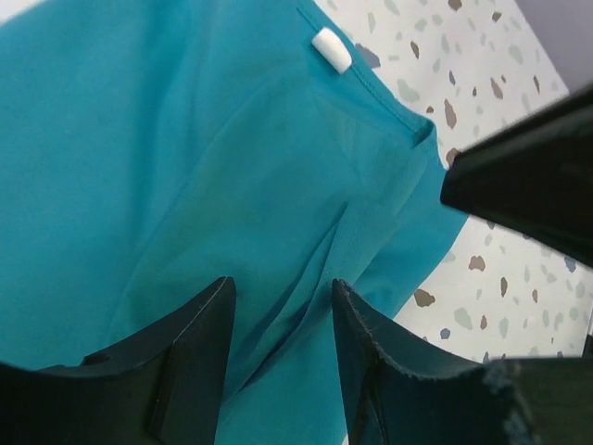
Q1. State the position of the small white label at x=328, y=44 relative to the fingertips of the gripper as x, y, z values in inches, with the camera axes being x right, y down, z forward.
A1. (0.9, -5.1, 2.3)

